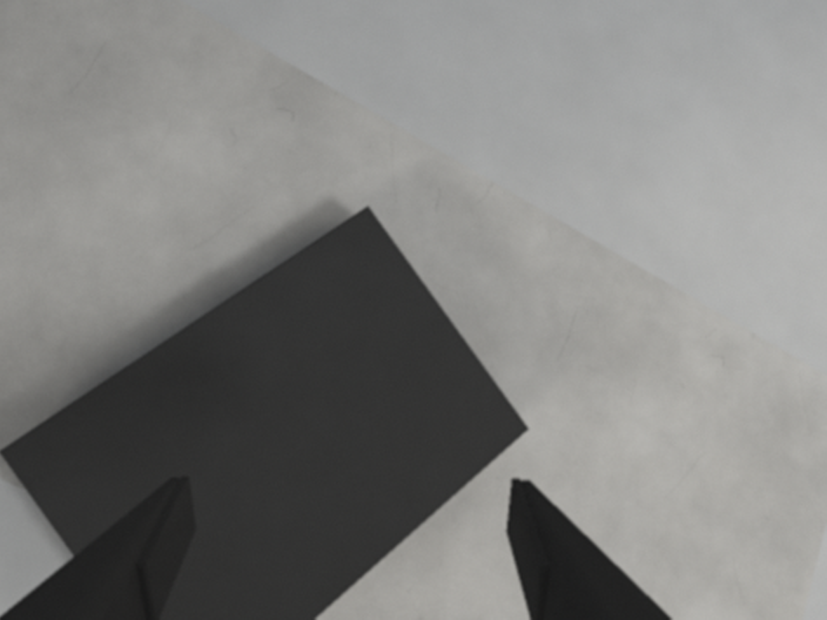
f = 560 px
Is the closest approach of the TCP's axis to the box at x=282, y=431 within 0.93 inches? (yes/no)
No.
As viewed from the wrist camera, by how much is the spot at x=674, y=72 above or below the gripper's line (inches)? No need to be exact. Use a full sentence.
For the arm to point straight at the spot at x=674, y=72, its up/down shift in the gripper's own frame is 4 inches up.
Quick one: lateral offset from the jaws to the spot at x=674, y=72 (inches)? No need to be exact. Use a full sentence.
Centering the tool tip on the spot at x=674, y=72 calls for a sideways translation of 7 inches right.
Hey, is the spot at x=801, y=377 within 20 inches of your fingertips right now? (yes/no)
Yes.
